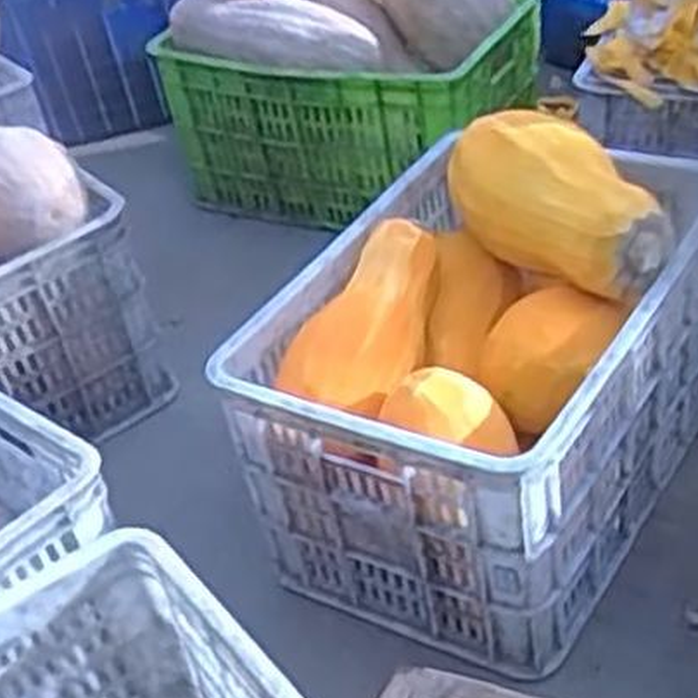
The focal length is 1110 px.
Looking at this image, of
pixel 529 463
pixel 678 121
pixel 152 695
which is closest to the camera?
pixel 529 463

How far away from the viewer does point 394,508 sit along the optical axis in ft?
3.25

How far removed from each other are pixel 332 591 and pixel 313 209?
806 millimetres

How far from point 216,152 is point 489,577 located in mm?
1056

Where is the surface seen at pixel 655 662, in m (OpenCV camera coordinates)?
(0.307, 0.313, 1.074)

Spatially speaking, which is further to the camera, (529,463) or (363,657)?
(363,657)

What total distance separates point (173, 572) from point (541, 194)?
51.1 cm

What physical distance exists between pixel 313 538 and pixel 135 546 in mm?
262

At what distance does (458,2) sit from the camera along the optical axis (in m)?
1.73

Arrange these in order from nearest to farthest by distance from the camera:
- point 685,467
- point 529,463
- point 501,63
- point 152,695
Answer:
point 529,463, point 152,695, point 685,467, point 501,63

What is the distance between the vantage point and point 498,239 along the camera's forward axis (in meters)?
1.16

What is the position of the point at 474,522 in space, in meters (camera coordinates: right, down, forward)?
(0.107, 0.149, 0.939)

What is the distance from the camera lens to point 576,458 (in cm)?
93.8

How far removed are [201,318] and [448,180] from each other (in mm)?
700

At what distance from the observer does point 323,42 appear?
5.319ft

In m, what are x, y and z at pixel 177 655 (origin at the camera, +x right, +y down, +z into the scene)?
(-0.152, 0.271, 0.969)

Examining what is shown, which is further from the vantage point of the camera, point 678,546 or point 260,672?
point 678,546

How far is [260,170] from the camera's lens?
1.79 m

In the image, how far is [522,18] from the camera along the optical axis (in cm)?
166.5

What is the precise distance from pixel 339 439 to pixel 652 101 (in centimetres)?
71.3

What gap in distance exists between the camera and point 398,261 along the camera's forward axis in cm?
115.9

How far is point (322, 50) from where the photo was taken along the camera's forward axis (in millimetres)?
1621

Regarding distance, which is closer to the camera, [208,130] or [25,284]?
[25,284]
